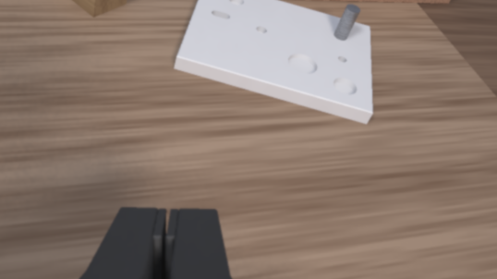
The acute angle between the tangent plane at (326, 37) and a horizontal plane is 0 deg.
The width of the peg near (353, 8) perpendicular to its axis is 0.9cm.
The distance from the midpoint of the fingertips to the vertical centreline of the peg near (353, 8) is 23.6cm.
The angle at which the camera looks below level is 45 deg.
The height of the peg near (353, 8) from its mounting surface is 2.1cm.
